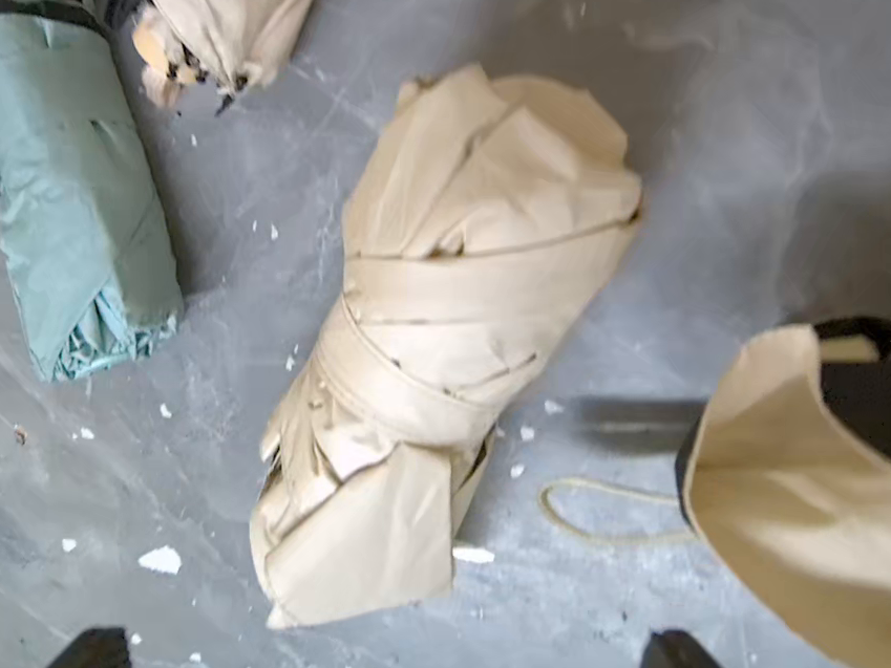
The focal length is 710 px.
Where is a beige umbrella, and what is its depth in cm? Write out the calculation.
Location: (444, 341)
Endpoints: (294, 626), (557, 81)
Size in the image = √((557 - 294)² + (626 - 81)²) = 605 px
Physical size ≈ 17.4 cm
Distance from the camera = focal length · physical size / size in the image = 710 · 17.4 / 605 = 20.4 cm
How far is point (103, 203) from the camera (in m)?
0.266
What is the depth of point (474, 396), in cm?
20.1
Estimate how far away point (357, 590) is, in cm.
22.2
